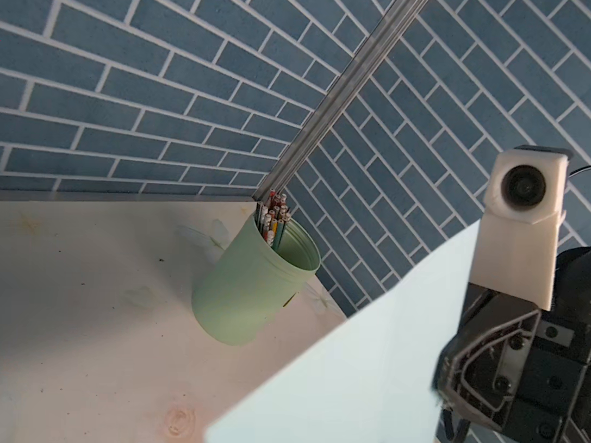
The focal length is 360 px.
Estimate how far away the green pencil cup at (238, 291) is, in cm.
46.1
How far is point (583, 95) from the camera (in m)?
0.569
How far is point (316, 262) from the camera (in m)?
0.485
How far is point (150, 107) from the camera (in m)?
0.477
